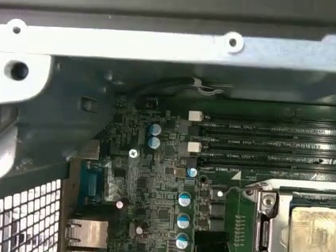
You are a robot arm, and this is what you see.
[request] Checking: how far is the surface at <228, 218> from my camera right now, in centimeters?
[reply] 21.6 cm
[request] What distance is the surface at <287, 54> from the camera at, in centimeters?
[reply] 6.9 cm
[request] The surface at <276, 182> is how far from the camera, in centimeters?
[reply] 21.2 cm
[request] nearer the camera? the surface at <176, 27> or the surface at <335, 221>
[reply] The surface at <176, 27>
